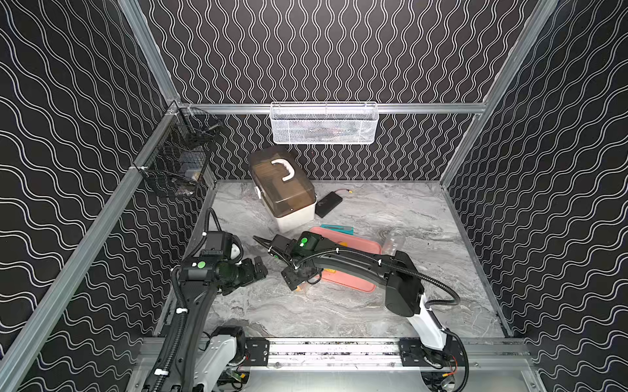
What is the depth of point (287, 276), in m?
0.738
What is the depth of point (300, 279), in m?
0.728
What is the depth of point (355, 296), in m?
0.875
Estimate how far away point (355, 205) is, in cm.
113.9
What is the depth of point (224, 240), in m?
0.606
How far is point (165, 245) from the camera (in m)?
0.899
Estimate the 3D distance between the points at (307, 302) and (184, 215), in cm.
62.6
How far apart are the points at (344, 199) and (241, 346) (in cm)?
72.7
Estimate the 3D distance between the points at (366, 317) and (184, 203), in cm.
84.6
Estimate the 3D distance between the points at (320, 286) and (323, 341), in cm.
17.9
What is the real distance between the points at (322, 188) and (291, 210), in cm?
31.8
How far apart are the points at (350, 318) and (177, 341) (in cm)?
56.7
